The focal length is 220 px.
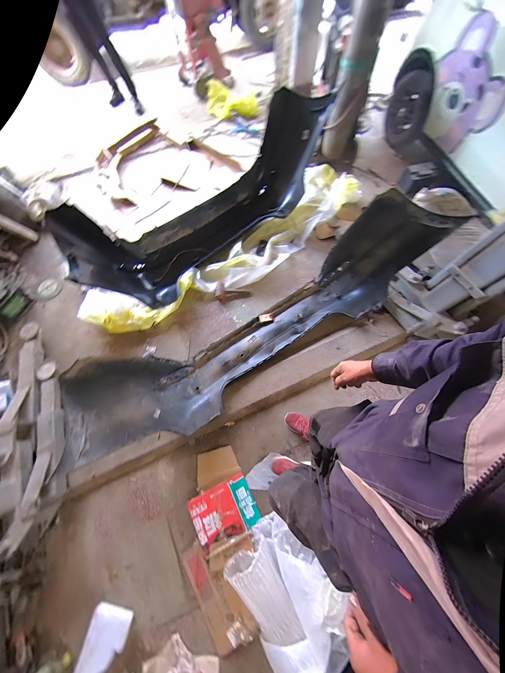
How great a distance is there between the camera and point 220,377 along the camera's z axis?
148.8 centimetres

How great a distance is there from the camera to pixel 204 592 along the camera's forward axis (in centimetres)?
111.7

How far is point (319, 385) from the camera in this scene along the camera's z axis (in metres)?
1.46

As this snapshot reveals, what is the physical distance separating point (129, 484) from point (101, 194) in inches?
100.71

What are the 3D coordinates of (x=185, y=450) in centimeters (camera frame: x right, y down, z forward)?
(-41.5, 70.0, 135.2)

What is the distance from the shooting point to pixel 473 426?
19.2 centimetres

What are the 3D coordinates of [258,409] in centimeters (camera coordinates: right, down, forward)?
(4.0, 46.4, 140.5)

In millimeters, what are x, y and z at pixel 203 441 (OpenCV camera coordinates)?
(-307, 651, 1363)

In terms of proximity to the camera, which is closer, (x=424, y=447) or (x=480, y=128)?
(x=424, y=447)

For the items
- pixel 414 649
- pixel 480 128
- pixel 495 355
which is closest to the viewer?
pixel 414 649

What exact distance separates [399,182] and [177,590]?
11.093ft

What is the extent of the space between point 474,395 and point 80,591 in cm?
193.1

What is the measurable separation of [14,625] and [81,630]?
0.32 meters

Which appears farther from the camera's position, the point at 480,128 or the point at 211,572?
the point at 480,128

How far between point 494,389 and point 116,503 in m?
1.73

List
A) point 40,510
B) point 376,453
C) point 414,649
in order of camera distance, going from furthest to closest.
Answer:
point 40,510 → point 376,453 → point 414,649

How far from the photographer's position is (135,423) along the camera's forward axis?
3.607 feet

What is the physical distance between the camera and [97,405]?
1.02m

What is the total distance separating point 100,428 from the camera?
970 mm

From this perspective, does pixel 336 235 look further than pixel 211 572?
Yes

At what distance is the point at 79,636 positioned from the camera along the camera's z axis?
3.572 ft

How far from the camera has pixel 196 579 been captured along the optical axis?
1145mm

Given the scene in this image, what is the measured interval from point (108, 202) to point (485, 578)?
2.92m
